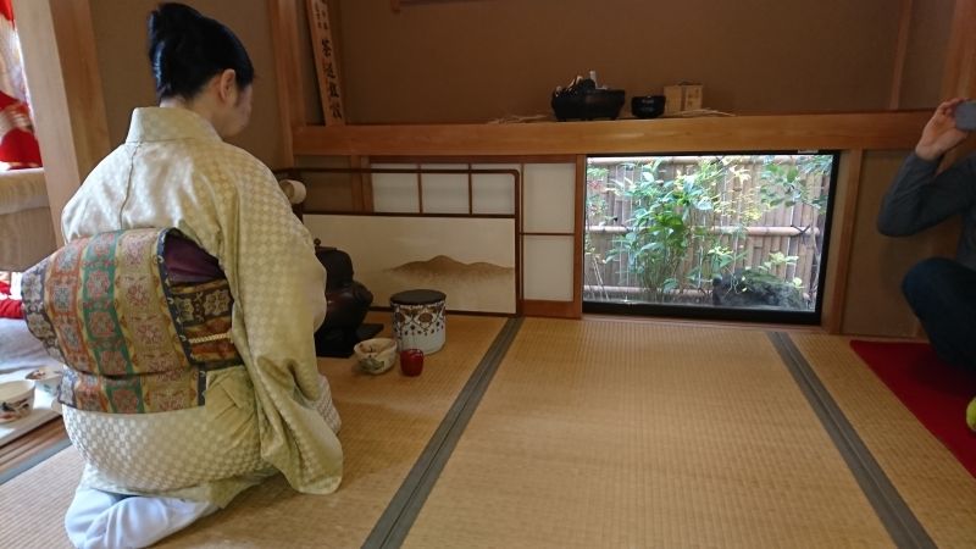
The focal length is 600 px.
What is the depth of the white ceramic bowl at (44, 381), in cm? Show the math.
Endpoints: (26, 376), (62, 376)
Physical span ~ 13.6 cm
Span in the image = 62 - 26 = 36 px
Distance from the camera = focal length * physical span / span in the image = 600 * 13.6 / 36 = 226.7 cm
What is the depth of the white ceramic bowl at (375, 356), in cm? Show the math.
Endpoints: (353, 355), (397, 355)
Physical span ~ 17.6 cm
Span in the image = 397 - 353 = 44 px
Distance from the camera = focal length * physical span / span in the image = 600 * 17.6 / 44 = 240.0 cm
